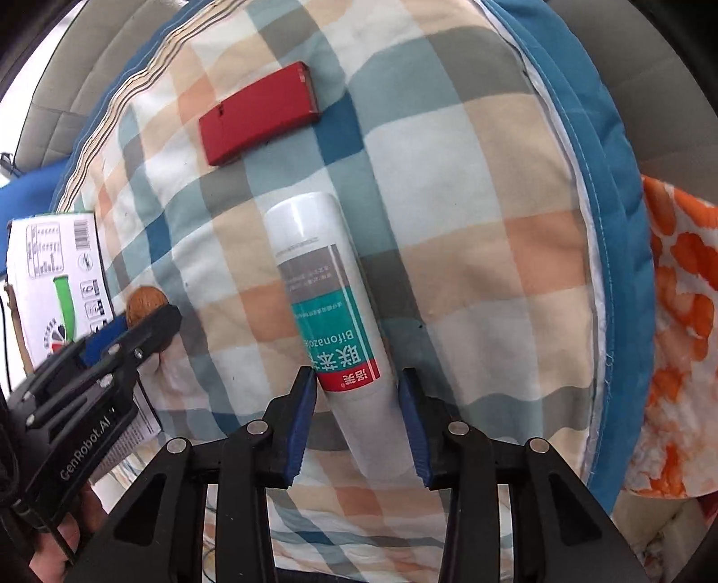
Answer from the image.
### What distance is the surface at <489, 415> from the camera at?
Close to 10.5 cm.

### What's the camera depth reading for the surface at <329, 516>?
The surface at <329, 516> sits about 16.6 cm away.

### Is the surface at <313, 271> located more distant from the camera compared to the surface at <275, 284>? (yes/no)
no

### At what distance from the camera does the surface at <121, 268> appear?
Around 15.9 cm.

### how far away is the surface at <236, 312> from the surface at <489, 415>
13.2 cm

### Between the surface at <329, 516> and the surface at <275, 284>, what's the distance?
Straight line: 17.9 cm.

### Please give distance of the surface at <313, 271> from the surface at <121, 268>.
About 18.3 cm.

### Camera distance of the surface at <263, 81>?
I'd say 9.3 cm.

